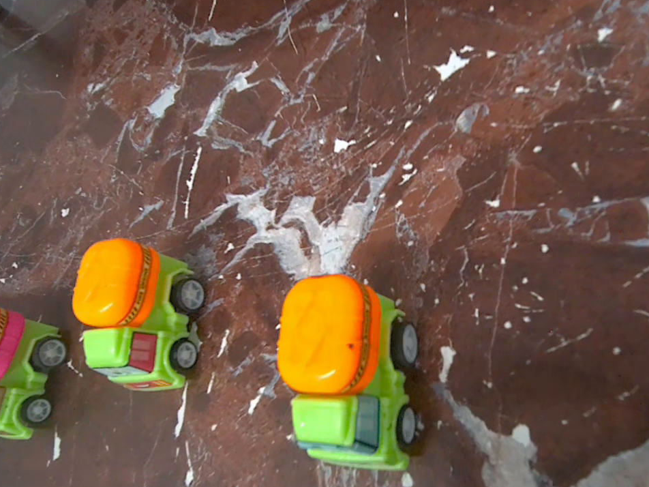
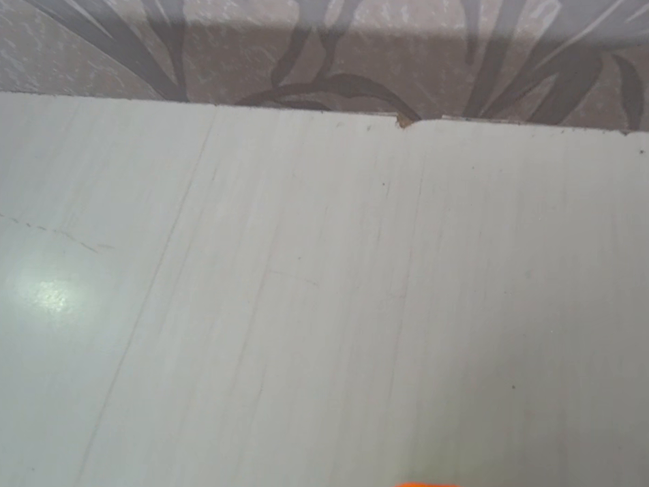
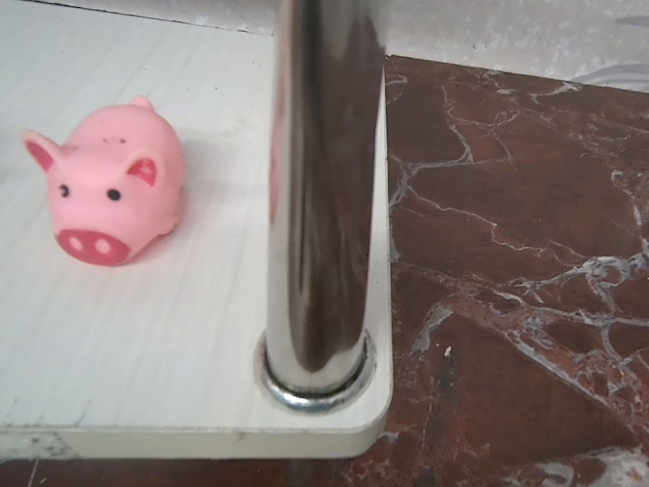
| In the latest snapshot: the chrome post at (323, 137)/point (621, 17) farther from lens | Point (621, 17). |
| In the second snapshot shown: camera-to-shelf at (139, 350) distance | 15 cm. |
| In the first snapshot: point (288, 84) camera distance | 21 cm. |
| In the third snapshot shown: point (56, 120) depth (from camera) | 19 cm. |
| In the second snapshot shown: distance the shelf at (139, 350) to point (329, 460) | 7 cm. |
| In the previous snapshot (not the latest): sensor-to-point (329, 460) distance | 12 cm. |
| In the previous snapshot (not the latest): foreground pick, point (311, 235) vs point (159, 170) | Point (311, 235). |
